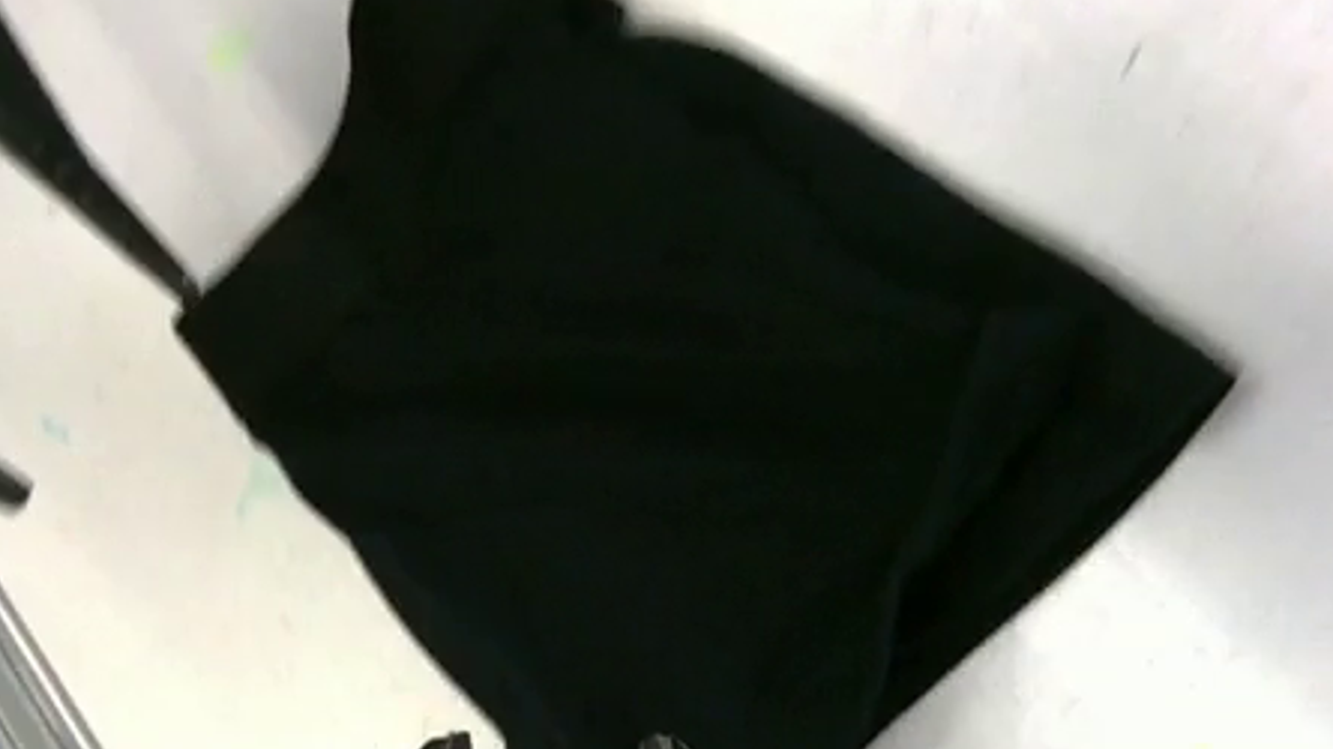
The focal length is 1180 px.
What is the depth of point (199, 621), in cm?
40.6
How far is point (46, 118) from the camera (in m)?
0.201
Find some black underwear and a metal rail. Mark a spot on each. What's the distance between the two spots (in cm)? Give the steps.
Black underwear: at (696, 384), depth: about 27.3 cm
Metal rail: at (34, 711), depth: about 47.1 cm
Offset in the image plane: about 26.6 cm
Depth offset = 47.1 - 27.3 = 19.8 cm
Straight-line distance = sqrt(offset in the image plane^2 + depth offset^2) = sqrt(26.6^2 + 19.8^2) = 33.2 cm
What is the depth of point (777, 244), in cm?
25.7
